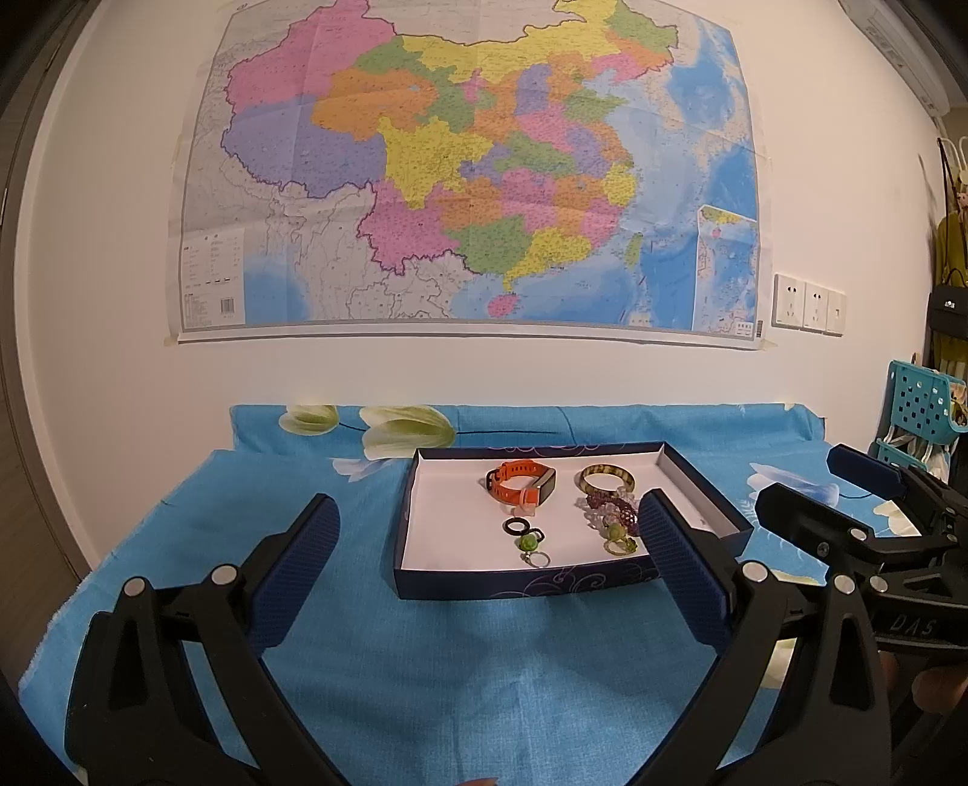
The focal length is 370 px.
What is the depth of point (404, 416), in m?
0.469
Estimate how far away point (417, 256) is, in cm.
43.0
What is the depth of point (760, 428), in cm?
50.1
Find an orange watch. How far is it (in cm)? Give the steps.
Pixel: (529, 497)
Opposite edges: (487, 472), (551, 491)
Apparent size = sqrt((551 - 487)**2 + (491 - 472)**2) = 67 px
Physical size ~ 6.7 cm
Distance = focal length * physical size / apparent size = 370 * 6.7 / 67 = 37.0 cm
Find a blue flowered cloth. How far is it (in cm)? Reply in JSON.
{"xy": [566, 688], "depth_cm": 16.2}
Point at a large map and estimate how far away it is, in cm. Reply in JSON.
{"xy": [391, 162], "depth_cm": 39.2}
